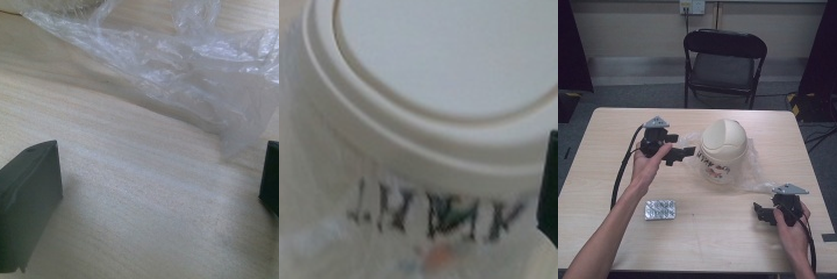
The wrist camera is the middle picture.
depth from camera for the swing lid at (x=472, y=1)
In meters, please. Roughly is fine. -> 0.16 meters.
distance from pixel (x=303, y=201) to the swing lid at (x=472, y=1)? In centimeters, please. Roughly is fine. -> 11 centimeters.
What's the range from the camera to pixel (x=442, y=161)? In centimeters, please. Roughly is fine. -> 15 centimeters.
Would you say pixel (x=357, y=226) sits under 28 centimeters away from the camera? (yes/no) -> Yes.
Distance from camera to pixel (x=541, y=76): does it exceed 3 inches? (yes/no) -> Yes.
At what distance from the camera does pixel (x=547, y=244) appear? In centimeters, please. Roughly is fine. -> 32 centimeters.
